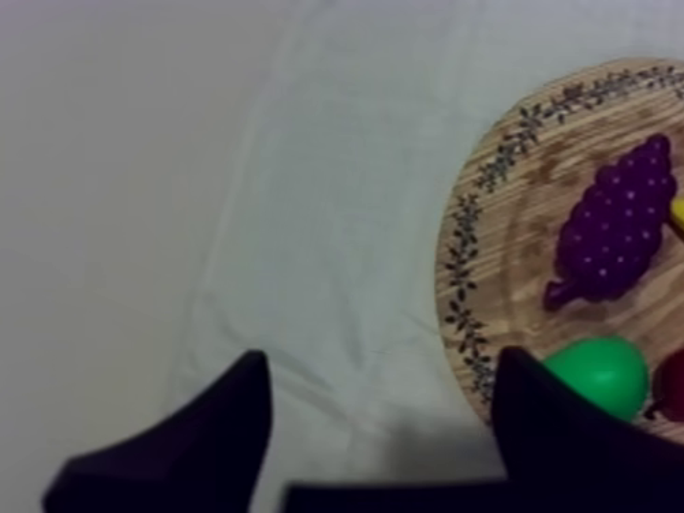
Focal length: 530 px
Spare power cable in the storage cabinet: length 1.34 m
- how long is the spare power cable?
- 1.34 m
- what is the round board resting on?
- a pale, slightly wrinkled cloth
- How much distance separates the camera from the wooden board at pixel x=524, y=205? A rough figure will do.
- Its depth is about 39 cm.
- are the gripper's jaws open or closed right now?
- open
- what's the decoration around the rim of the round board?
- dark leafy vine pattern
